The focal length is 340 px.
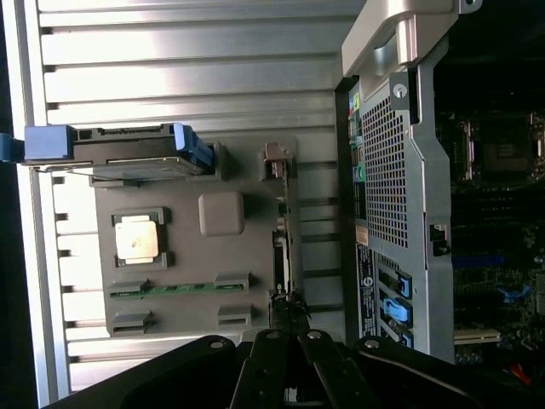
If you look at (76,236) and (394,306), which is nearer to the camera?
(394,306)

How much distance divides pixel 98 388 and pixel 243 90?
333 millimetres

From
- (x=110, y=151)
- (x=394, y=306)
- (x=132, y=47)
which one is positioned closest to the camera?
(x=110, y=151)

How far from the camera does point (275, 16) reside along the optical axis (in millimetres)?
361

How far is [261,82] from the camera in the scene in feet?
1.195

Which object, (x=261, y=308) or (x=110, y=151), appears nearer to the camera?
(x=110, y=151)

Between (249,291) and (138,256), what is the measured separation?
4.80 inches

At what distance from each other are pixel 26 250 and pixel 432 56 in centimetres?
42.7

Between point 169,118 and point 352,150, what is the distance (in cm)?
19.8

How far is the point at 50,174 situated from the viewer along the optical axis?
0.363 meters

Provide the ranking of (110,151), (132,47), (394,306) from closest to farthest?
(110,151) < (394,306) < (132,47)

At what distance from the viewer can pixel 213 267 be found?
36.4 cm

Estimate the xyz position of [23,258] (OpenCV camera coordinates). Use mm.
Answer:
(-276, 56, 369)

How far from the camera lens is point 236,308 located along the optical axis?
0.359 metres

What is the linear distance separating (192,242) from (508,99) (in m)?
0.369

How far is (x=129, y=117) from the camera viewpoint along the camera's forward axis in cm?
36.3

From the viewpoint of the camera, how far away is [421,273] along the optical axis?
210mm

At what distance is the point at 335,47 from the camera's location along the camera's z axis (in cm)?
36.4

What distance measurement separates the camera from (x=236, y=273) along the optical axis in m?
0.366

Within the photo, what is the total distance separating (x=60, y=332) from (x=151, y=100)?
276mm

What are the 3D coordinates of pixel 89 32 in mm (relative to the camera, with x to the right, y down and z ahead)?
(-197, -190, 359)

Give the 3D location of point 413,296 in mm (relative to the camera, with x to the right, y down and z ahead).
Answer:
(95, 59, 224)
